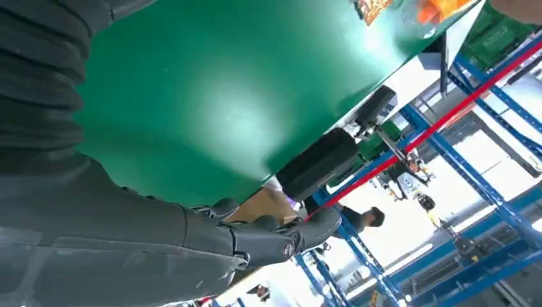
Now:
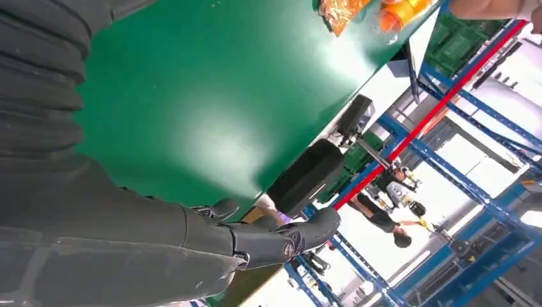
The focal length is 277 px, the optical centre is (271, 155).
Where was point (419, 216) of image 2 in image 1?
[427, 210]
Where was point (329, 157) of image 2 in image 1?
[342, 147]
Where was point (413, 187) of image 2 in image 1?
[426, 181]
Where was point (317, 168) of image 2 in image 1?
[330, 157]
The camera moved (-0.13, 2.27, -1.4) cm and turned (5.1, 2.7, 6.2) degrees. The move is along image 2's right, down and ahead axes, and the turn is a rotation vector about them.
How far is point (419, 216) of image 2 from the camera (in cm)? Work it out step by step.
Match in image 1: (427, 210)
Lens distortion: small
Without the rotation = (427, 210) rotated by (-5.1, -2.7, -6.2) degrees = (419, 218)
Disparity in y = 218 - 216 = 2 px, too small to triangulate
Depth: about 418.1 cm
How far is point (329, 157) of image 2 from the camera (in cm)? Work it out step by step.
Match in image 1: (342, 147)
Lens distortion: small
Without the rotation = (342, 147) rotated by (-5.1, -2.7, -6.2) degrees = (328, 165)
Disparity in y = 165 - 157 = 8 px, too small to triangulate
Depth: about 85.0 cm
